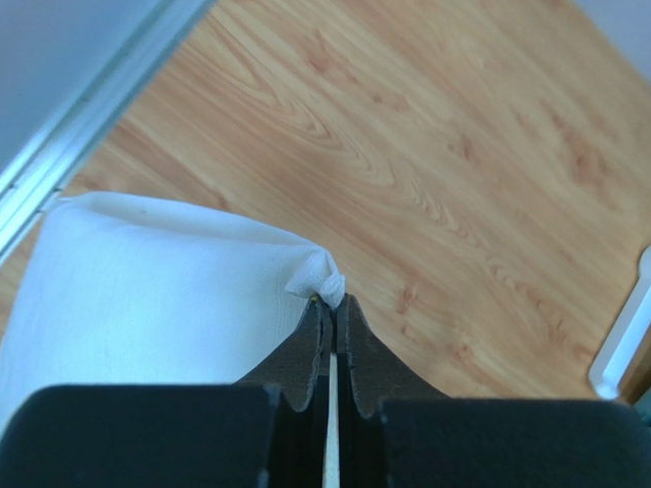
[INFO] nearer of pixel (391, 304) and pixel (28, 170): pixel (28, 170)
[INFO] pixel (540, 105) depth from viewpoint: 51 cm
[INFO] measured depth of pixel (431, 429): 3 cm
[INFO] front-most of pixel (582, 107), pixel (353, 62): pixel (353, 62)
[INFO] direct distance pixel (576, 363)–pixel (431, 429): 58 cm
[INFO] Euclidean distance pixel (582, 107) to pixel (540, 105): 6 cm
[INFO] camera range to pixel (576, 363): 52 cm
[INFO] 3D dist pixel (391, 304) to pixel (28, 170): 35 cm
